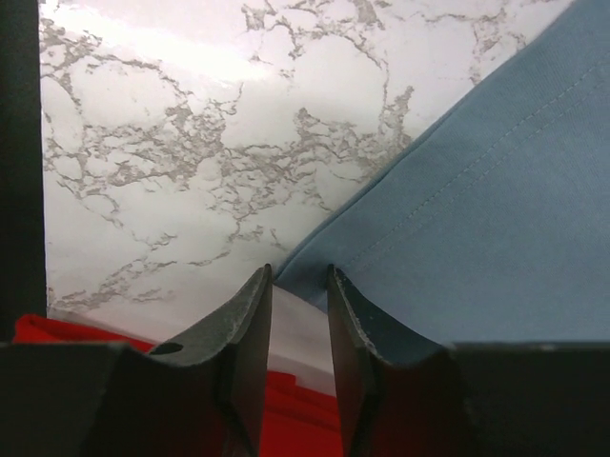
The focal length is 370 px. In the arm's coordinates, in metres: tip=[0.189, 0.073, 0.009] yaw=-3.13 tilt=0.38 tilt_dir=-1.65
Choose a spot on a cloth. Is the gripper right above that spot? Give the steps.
Cloth: pixel (477, 240)
Spot straight below the gripper: (298, 277)
Gap right in the picture ≈ 0.070 m
Gap up in the picture ≈ 0.016 m
Picture right, in the arm's axes = (cos(yaw), sin(yaw)) = (cos(-3.13), sin(-3.13)) = (-1.000, -0.012)
Picture up, in the arm's axes = (-sin(yaw), cos(yaw)) = (0.012, -1.000)
Move = gap right * picture right + gap up * picture up = 0.070 * (-1.000, -0.012) + 0.016 * (0.012, -1.000) = (-0.070, -0.017) m
Goal = tip + move = (0.189, 0.073) + (-0.070, -0.017) = (0.119, 0.056) m
Length of the move = sqrt((-0.070)^2 + (-0.017)^2) = 0.072 m
Lined up (within 0.02 m)? 0.072 >= 0.02, so no
